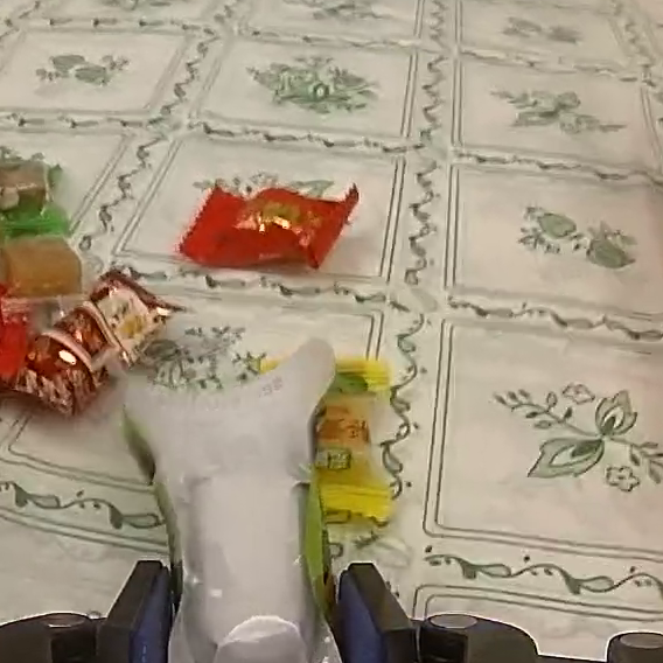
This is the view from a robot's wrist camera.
[request] Sorting by position in the frame with the highest in the image listed first, which of the yellow candy at pixel [354, 461] or the small red-and-white candy at pixel [97, 339] comes first?
[reply] the small red-and-white candy
[request] When passing the single red packet at pixel [269, 224] over to the small red-and-white candy at pixel [97, 339], does the object travel leftward in the photo?
[reply] yes
[request] Scrolling through this picture from its lower end, which of the single red packet at pixel [269, 224] or the yellow candy at pixel [354, 461] do you come across first?
[reply] the yellow candy
[request] If this photo were flipped horizontally, left to right, would the small red-and-white candy at pixel [97, 339] be on the right or left side of the single red packet at pixel [269, 224]?
[reply] right
